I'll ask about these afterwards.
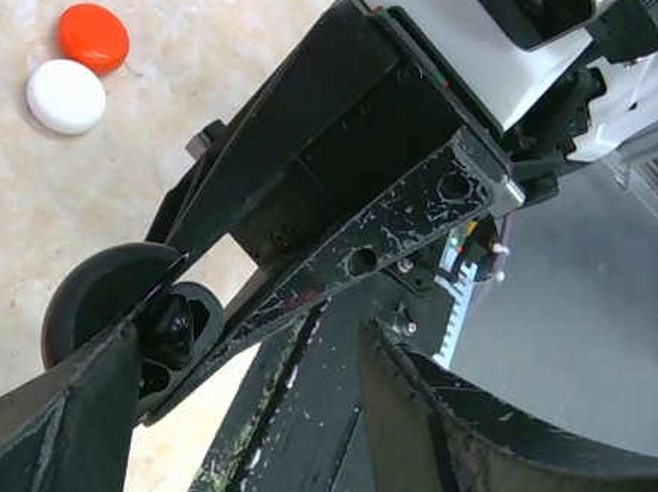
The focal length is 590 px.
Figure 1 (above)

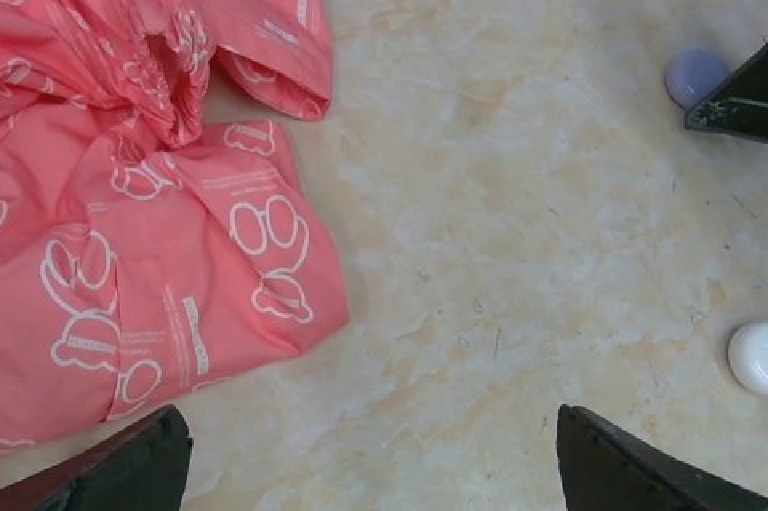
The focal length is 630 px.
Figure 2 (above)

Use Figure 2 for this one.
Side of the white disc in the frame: right.
